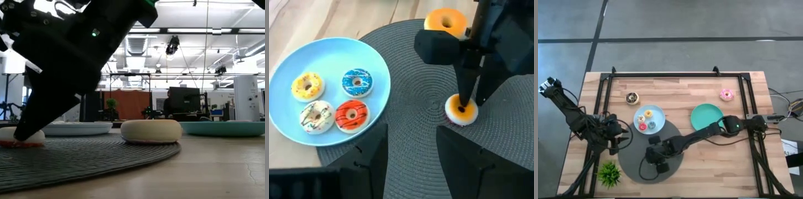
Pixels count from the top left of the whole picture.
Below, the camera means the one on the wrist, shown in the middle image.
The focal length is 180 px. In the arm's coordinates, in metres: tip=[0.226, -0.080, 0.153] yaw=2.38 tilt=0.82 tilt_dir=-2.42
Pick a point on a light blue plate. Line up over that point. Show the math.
Light blue plate: at (286, 119)
Spot straight below the gripper: (396, 165)
Error right in the picture ≈ -0.158 m
Error up in the picture ≈ 0.060 m
Picture right, in the arm's axes = (cos(yaw), sin(yaw)) = (cos(2.38), sin(2.38)) = (-0.724, 0.690)
Picture up, in the arm's axes = (-sin(yaw), cos(yaw)) = (-0.690, -0.724)
Move = error right × picture right + error up × picture up = -0.158 × (-0.724, 0.690) + 0.060 × (-0.690, -0.724) = (0.073, -0.152) m
New position = tip + move = (0.226, -0.080) + (0.073, -0.152) = (0.299, -0.232) m
Distance to move = √(0.073² + (-0.152)²) = 0.169 m
Lined up to begin with (within 0.02 m)? 0.169 ≥ 0.02, so no
